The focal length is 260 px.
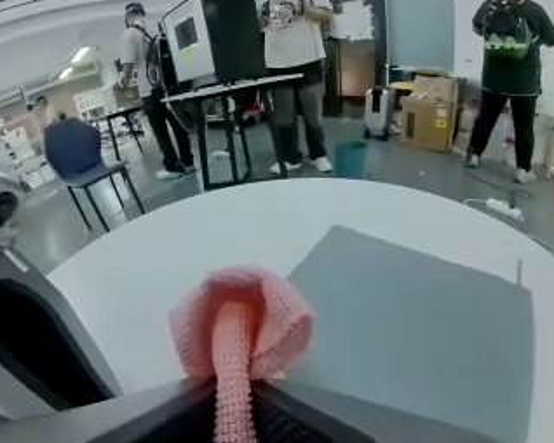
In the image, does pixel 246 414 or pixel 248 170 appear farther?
pixel 248 170

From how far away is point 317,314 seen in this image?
0.15 metres

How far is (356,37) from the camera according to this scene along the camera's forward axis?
337.1 centimetres

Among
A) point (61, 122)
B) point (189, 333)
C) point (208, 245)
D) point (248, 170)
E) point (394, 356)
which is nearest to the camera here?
point (189, 333)

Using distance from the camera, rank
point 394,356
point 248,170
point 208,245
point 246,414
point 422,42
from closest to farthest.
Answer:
point 246,414
point 394,356
point 208,245
point 248,170
point 422,42

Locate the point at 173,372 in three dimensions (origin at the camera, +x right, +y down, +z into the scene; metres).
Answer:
(-0.059, 0.089, 0.132)

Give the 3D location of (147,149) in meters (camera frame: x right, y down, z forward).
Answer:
(-1.998, -1.176, 3.774)

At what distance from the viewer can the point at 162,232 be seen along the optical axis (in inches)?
10.66

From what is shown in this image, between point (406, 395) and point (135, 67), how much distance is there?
257.6 cm

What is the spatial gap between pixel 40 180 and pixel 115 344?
5.42 meters

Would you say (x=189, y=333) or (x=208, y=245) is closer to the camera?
(x=189, y=333)

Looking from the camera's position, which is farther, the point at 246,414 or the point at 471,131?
the point at 471,131

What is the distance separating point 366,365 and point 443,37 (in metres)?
4.11

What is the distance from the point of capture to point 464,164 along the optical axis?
224.2 centimetres

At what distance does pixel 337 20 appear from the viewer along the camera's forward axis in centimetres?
337.7

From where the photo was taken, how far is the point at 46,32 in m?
2.87

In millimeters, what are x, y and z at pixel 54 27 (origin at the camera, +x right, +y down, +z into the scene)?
(-3458, -3348, 2916)

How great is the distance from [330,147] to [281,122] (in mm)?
973

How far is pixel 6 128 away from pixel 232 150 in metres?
4.64

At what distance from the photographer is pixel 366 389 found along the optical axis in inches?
4.47

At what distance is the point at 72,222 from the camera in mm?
1994

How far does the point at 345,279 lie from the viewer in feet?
0.57

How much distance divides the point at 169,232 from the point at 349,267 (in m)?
0.19
